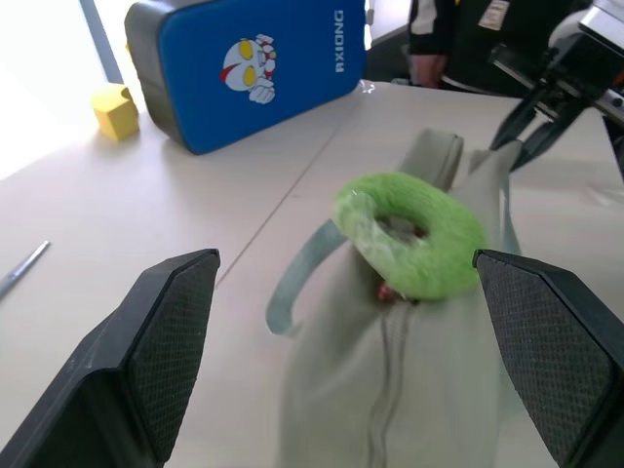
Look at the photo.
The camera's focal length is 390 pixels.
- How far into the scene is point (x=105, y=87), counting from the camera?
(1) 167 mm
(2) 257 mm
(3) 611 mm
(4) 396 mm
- (3)
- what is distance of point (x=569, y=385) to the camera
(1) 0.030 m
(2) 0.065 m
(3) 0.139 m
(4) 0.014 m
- (2)
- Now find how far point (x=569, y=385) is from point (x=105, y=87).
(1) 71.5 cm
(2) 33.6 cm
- (1)
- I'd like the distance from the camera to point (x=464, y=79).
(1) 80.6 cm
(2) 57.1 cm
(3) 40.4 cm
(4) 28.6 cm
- (1)
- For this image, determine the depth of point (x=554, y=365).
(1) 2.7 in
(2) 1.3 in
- (1)
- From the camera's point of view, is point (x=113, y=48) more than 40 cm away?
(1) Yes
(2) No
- (1)
